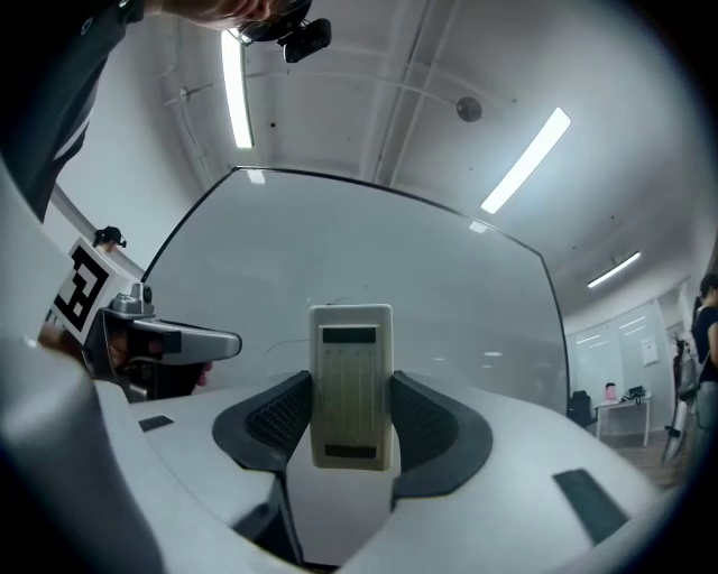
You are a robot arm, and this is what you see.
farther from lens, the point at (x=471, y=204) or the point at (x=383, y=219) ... point at (x=471, y=204)
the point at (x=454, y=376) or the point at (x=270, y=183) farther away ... point at (x=270, y=183)
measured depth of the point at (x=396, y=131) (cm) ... 141.5
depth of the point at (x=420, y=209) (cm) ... 43.5
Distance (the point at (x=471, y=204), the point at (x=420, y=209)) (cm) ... 255.6
